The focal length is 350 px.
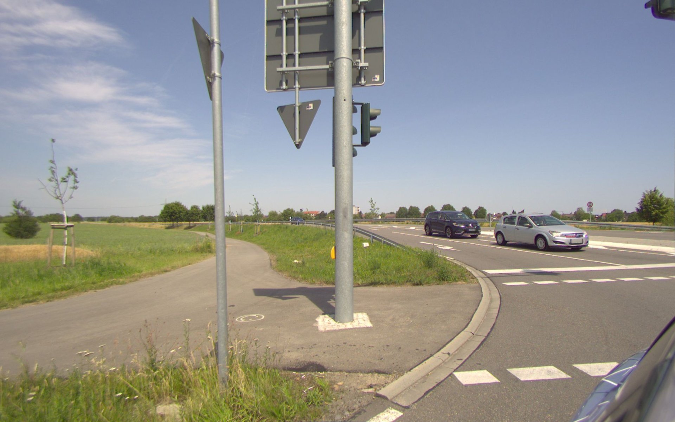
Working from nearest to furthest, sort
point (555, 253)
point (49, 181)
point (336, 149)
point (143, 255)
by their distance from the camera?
point (336, 149) → point (555, 253) → point (49, 181) → point (143, 255)

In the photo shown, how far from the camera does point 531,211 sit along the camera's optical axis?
614 inches

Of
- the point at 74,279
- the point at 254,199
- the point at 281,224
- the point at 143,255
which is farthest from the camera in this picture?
the point at 254,199

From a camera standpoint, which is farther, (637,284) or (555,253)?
(555,253)

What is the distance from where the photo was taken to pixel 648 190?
37.0 m

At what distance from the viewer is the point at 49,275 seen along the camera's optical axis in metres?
10.2

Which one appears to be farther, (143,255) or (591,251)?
(143,255)

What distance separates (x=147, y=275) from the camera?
11.3 metres

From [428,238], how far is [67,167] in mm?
18445

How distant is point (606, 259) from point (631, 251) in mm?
2852

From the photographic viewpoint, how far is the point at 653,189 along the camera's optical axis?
36.5 meters

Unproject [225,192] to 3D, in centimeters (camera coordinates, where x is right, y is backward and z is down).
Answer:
(-88, -284, -11)

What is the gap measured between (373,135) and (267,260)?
11.0 metres

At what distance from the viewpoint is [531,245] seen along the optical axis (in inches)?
604

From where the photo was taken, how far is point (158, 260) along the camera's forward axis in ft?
54.6

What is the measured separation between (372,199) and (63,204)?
52596 millimetres

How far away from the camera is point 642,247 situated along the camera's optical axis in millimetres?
13684

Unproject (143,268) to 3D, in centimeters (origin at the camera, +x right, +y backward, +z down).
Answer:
(-695, -1277, 216)

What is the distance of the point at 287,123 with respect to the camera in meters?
5.85

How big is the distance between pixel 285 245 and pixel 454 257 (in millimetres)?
18843

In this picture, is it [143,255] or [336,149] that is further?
[143,255]

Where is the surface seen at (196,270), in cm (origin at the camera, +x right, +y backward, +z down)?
(-469, -1196, 211)

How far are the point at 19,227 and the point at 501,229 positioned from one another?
75310mm
